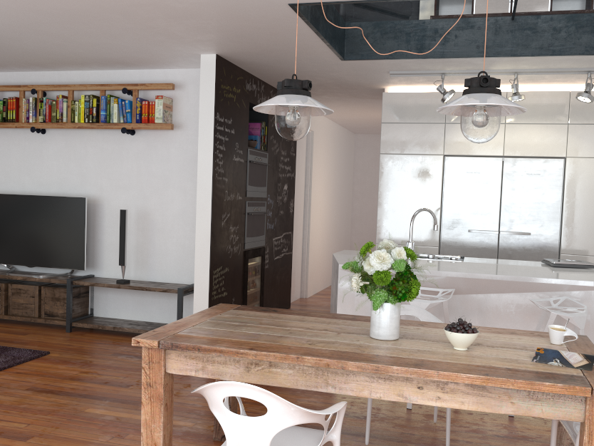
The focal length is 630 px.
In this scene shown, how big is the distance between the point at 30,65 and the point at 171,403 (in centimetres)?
455

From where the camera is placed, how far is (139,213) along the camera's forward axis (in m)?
6.11

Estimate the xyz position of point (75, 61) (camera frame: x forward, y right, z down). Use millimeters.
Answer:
(5806, -2017, -1471)

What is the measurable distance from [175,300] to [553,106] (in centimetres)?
402

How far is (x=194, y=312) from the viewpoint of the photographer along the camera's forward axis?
212 inches

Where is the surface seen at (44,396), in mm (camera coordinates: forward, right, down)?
(4076, -1632, 1121)

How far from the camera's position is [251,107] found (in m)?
6.39

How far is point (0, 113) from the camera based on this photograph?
6.30 meters

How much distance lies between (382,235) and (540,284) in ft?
7.73

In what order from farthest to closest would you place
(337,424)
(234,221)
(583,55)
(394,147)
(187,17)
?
(394,147) → (234,221) → (583,55) → (187,17) → (337,424)

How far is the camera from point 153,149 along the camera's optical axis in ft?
19.8

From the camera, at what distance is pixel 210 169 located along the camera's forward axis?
531 cm

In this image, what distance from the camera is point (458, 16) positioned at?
495cm

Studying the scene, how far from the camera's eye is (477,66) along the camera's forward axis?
17.5ft

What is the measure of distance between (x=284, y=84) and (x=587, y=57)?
3099 mm

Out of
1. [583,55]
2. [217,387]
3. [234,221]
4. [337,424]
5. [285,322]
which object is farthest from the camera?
[234,221]

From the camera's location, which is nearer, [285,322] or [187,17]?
[285,322]

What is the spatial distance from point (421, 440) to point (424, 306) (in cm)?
92

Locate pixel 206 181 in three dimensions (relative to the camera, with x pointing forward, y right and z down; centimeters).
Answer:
(532, -76, -35)

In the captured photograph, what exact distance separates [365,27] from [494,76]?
4.45 ft

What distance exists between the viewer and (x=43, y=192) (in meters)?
6.40

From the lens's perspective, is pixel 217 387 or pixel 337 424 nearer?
pixel 217 387

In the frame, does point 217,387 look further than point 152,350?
No
